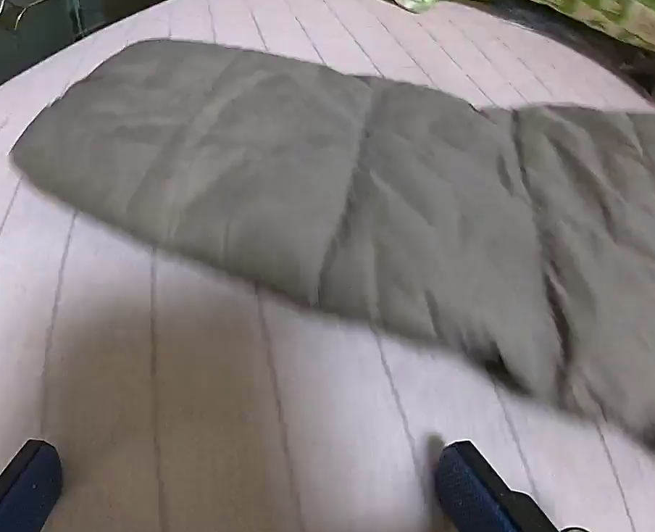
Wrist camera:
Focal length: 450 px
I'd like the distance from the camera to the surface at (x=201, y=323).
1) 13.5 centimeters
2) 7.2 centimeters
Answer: 1
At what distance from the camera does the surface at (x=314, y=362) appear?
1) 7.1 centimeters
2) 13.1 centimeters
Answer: 2
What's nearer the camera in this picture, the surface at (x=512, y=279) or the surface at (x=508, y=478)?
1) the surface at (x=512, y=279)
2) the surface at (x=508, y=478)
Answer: 2
